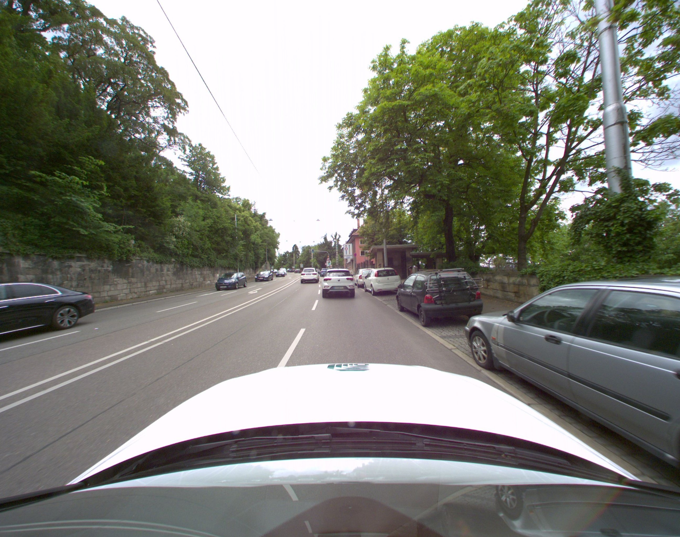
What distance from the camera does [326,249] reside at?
76509 millimetres

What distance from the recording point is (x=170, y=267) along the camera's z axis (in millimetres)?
18752

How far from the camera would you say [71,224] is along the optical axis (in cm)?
1061

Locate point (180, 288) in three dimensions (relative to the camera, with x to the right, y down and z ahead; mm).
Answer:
(-12791, 1673, 19823)

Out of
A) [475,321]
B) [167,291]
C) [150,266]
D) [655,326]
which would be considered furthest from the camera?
[167,291]

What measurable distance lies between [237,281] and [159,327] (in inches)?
601

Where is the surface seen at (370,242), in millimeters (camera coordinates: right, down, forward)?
(3226, -3012, 31546)

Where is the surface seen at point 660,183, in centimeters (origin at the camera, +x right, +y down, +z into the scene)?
(916, -238, 738)

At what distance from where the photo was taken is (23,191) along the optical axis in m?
11.0

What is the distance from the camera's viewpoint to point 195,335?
20.3 feet

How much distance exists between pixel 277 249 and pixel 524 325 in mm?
74389

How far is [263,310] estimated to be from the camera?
9.89 meters

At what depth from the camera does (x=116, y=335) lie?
257 inches

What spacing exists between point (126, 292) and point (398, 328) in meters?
15.8

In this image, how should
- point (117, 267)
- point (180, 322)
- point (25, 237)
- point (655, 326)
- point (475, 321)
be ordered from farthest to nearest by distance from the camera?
point (117, 267) > point (25, 237) > point (180, 322) > point (475, 321) > point (655, 326)

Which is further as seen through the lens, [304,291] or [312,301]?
[304,291]

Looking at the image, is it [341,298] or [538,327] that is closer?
[538,327]

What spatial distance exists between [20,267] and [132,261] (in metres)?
5.24

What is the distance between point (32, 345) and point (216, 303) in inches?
261

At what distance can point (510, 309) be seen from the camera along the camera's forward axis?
3.31 meters

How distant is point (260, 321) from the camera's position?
7795 mm

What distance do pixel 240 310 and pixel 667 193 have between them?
14.3 m

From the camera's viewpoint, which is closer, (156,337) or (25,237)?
(156,337)
